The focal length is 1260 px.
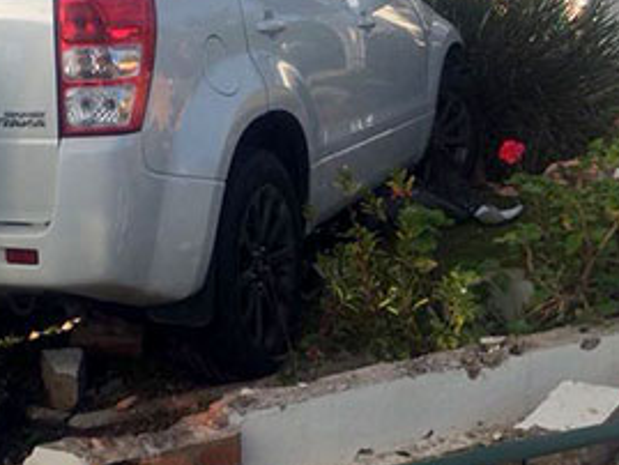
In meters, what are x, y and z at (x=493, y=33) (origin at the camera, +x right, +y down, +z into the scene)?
(1.10, -1.20, 7.72)

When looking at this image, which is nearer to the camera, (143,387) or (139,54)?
(139,54)

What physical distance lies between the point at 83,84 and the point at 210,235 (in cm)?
69

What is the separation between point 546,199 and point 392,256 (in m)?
0.60

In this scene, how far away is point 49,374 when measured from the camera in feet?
14.0

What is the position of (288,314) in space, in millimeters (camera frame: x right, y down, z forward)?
(-77, 295, 4593)

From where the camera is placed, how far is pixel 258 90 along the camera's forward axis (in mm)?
4249

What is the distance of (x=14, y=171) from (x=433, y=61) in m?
3.34

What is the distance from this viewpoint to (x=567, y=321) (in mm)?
4562

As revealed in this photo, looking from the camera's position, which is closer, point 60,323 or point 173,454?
point 173,454

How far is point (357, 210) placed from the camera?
603cm

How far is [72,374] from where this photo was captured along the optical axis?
4.23m

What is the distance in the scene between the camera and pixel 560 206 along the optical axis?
15.1 feet

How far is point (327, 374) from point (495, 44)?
396 centimetres

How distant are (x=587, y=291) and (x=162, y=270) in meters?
1.65

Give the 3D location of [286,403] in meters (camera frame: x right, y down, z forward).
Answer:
(-0.07, 0.51, 3.82)

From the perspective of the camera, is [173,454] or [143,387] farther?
[143,387]

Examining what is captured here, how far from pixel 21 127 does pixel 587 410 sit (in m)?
1.93

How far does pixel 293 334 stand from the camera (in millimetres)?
4618

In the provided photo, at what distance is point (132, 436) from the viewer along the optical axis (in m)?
3.75

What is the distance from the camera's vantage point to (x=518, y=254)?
5.13 m
